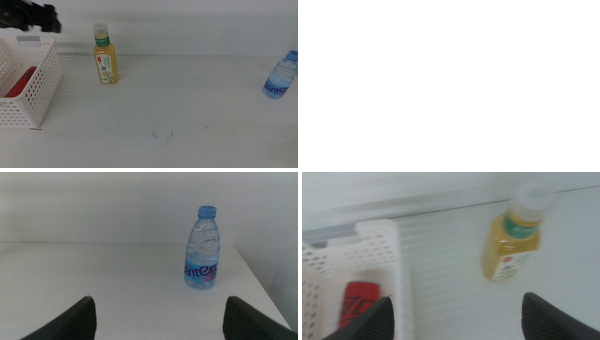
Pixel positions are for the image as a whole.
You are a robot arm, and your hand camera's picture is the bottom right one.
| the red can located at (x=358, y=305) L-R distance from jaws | 13.7 centimetres to the left |
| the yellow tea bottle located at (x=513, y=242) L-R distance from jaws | 7.3 centimetres to the right |
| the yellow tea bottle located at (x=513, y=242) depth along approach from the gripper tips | 14.8 centimetres |
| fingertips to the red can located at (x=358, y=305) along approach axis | 15.9 centimetres |
